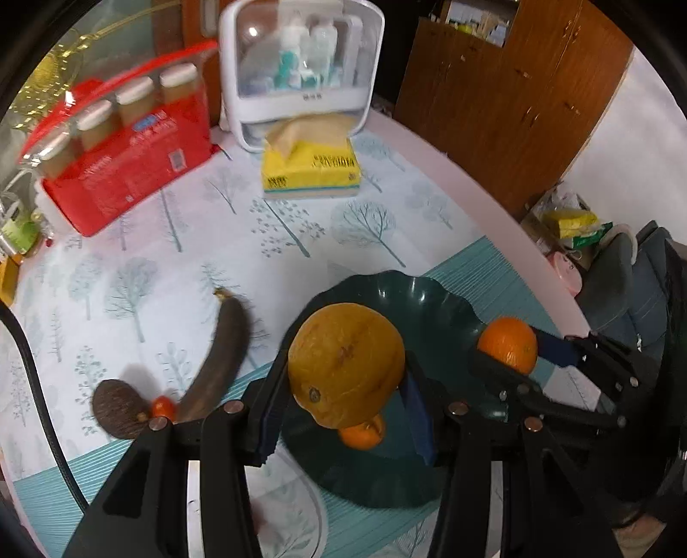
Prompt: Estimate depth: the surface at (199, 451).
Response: ~6.1 cm

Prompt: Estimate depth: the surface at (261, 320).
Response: ~26.5 cm

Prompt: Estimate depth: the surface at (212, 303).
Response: ~26.6 cm

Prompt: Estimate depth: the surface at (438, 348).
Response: ~26.6 cm

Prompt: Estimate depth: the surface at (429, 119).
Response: ~159.3 cm

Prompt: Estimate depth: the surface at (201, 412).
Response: ~18.9 cm

